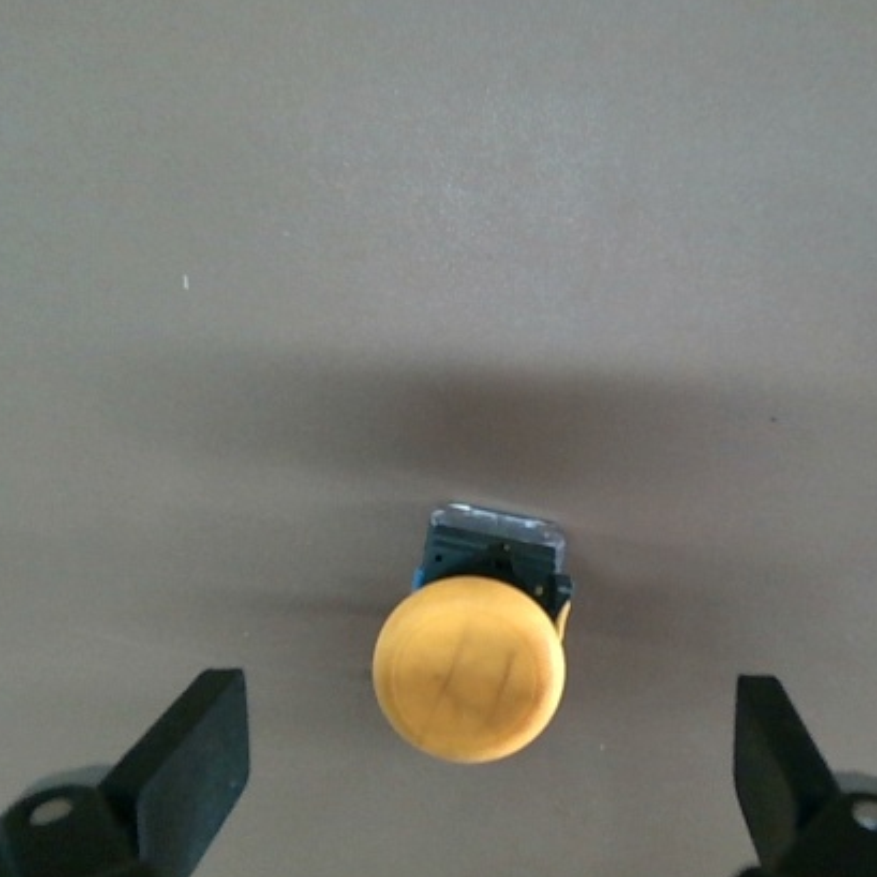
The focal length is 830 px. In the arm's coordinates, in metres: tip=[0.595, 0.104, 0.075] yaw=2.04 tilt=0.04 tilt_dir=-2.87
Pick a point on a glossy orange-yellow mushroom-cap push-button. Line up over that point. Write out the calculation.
Glossy orange-yellow mushroom-cap push-button: at (472, 672)
Where the gripper would land: (499, 695)
Error right in the image ~ -0.005 m
Error up in the image ~ 0.005 m
Image right, in the arm's axes = (cos(yaw), sin(yaw)) = (cos(2.04), sin(2.04)) = (-0.452, 0.892)
Image up, in the arm's axes = (-sin(yaw), cos(yaw)) = (-0.892, -0.452)
Move = error right * image right + error up * image up = -0.005 * (-0.452, 0.892) + 0.005 * (-0.892, -0.452) = (-0.002, -0.007) m
Goal = tip + move = (0.595, 0.104) + (-0.002, -0.007) = (0.593, 0.097) m
Length of the move = sqrt((-0.002)**2 + (-0.007)**2) = 0.007 m
Lined up before moving (within 0.02 m)? 0.007 < 0.02, so yes
